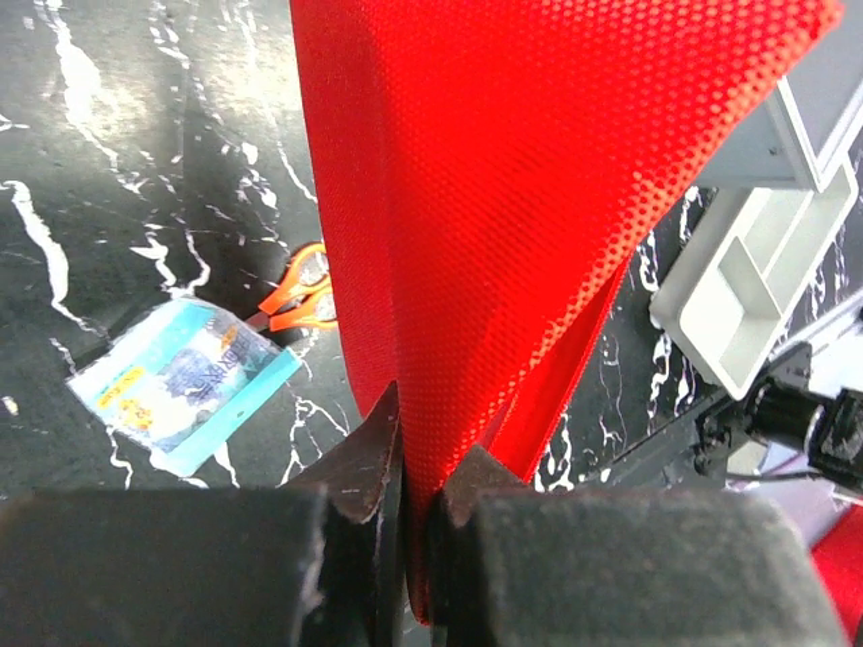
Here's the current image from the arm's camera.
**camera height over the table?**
258 mm

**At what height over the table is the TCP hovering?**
139 mm

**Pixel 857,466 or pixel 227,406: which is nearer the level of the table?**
pixel 227,406

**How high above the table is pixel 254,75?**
0 mm

